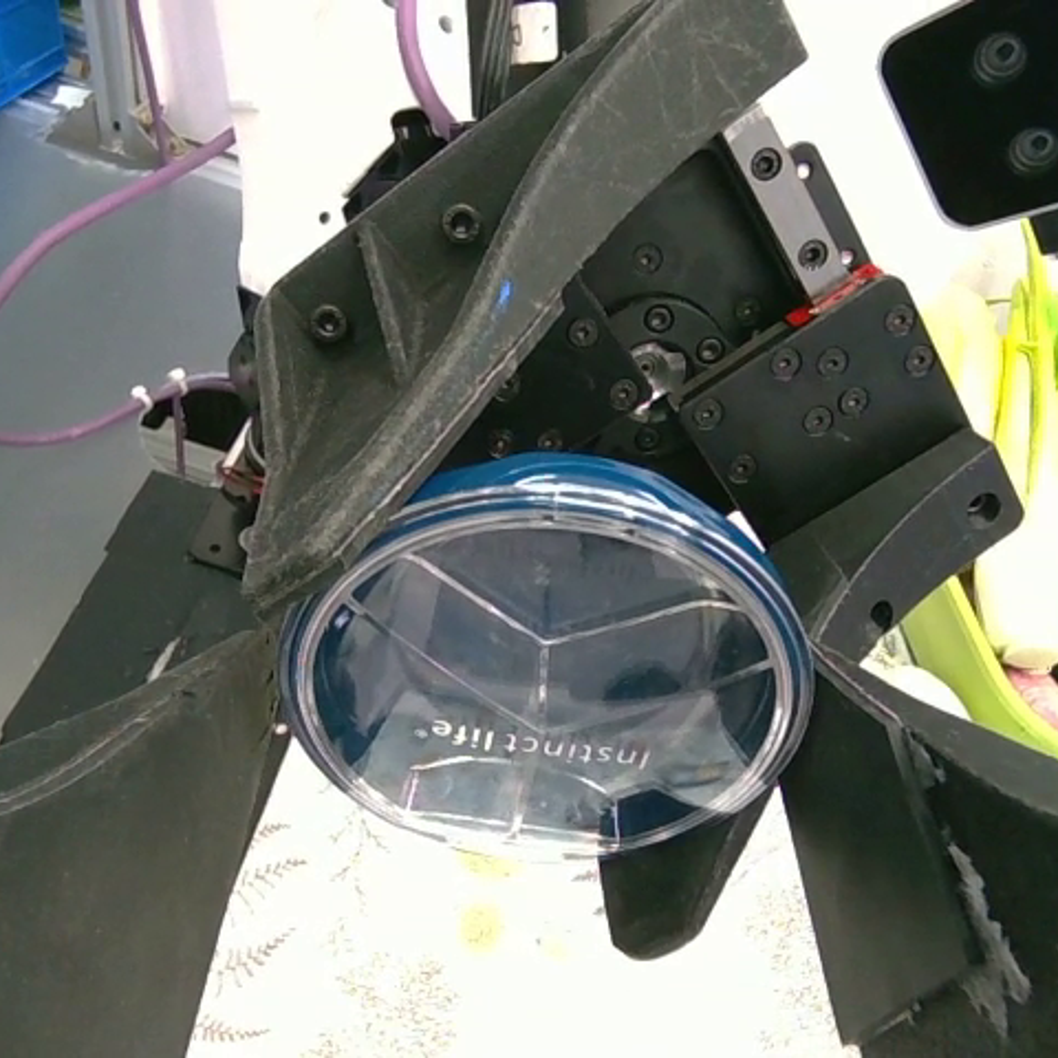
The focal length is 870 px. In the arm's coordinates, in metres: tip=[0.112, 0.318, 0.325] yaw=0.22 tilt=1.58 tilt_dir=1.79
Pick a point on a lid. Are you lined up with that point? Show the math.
Lid: at (558, 666)
Where the gripper would land if lowered straight down: (345, 1022)
Gap right in the image ~ -0.001 m
Gap up in the image ~ -0.018 m (measured parallel to the ground, though from here the point appears above the landing spot)
Image right, in the arm's axes = (cos(yaw), sin(yaw)) = (cos(0.22), sin(0.22)) = (0.976, 0.218)
Image up, in the arm's axes = (-sin(yaw), cos(yaw)) = (-0.218, 0.976)
Move = gap right * image right + gap up * image up = -0.001 * (0.976, 0.218) + (-0.018) * (-0.218, 0.976) = (0.003, -0.018) m
Goal = tip + move = (0.112, 0.318) + (0.003, -0.018) = (0.115, 0.300) m
Length of the move = sqrt(0.003**2 + (-0.018)**2) = 0.018 m
Lined up (within 0.02 m)? 0.018 < 0.02, so yes
